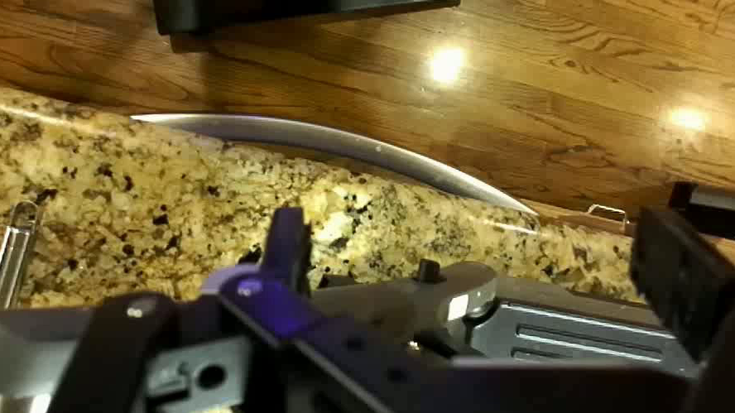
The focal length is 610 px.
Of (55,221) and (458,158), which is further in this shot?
(458,158)

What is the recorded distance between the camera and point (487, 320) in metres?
0.367

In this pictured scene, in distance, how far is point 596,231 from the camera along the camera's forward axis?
47.6cm

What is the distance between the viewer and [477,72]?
1.379 m

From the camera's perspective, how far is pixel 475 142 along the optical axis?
140.3cm

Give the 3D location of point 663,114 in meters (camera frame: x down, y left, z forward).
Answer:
(-0.219, -0.701, 1.446)

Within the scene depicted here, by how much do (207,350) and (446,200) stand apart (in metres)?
0.359

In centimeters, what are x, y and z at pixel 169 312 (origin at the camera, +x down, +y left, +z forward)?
(1.9, 3.5, 10.7)

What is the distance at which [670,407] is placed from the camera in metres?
0.090

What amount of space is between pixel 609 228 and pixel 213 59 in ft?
3.370

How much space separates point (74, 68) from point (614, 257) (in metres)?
1.182

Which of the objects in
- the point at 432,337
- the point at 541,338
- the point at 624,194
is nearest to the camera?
the point at 432,337

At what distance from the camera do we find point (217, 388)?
0.117 meters

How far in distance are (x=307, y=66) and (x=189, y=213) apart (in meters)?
0.962

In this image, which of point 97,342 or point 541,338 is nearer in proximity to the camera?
point 97,342

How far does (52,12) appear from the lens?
4.076 ft

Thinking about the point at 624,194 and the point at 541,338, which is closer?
the point at 541,338

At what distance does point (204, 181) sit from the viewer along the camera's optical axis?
42.2 centimetres

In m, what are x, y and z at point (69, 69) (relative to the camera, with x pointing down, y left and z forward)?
(-0.292, 0.632, 1.265)

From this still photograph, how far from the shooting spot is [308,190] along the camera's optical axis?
0.434 metres

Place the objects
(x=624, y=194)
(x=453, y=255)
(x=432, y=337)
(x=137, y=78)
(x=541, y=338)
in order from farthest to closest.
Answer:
(x=624, y=194), (x=137, y=78), (x=453, y=255), (x=541, y=338), (x=432, y=337)

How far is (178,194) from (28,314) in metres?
0.296

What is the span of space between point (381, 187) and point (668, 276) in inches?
12.15
